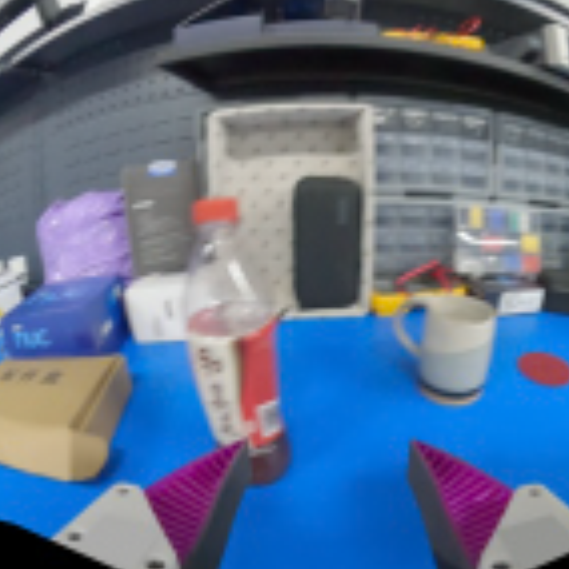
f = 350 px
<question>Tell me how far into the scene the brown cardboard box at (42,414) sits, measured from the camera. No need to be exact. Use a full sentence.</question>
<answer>The camera's distance to the brown cardboard box at (42,414) comes out to 26 centimeters.</answer>
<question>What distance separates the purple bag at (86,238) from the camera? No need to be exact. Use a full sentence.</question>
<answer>From where the picture was taken, the purple bag at (86,238) is about 57 centimeters away.</answer>
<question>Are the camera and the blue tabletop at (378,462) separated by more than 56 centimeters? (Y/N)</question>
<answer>N.</answer>
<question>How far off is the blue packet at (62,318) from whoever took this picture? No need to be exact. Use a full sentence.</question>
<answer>Measured from the camera, the blue packet at (62,318) is 42 centimeters away.</answer>
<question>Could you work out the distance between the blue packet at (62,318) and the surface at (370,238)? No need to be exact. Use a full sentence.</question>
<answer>The straight-line distance between the blue packet at (62,318) and the surface at (370,238) is 48 centimeters.</answer>
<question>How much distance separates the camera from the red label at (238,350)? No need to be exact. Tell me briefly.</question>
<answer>The depth of the red label at (238,350) is 22 centimeters.</answer>
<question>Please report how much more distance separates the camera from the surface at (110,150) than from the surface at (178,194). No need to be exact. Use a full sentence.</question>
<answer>The distance from the camera to the surface at (110,150) exceeds that to the surface at (178,194) by 18 centimeters.</answer>
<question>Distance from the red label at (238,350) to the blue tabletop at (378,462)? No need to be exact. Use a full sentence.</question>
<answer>The direct distance between the blue tabletop at (378,462) and the red label at (238,350) works out to 18 centimeters.</answer>
